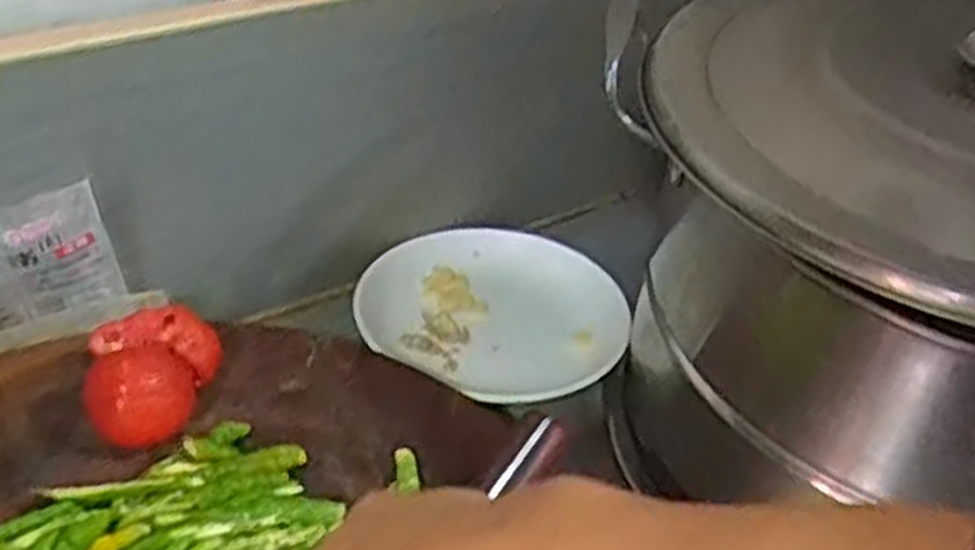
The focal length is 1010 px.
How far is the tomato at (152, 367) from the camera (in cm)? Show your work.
Edges: (150, 308), (150, 447)
Real size: about 7.0 cm
Size in the image = 447 - 308 = 139 px
Depth = focal length * real size / size in the image = 1010 * 7.0 / 139 = 50.9 cm
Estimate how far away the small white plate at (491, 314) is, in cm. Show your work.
Edges: (372, 261), (615, 366)
Real size: about 16.7 cm
Size in the image = sqrt((615 - 372)^2 + (366 - 261)^2) = 265 px
Depth = focal length * real size / size in the image = 1010 * 16.7 / 265 = 63.6 cm
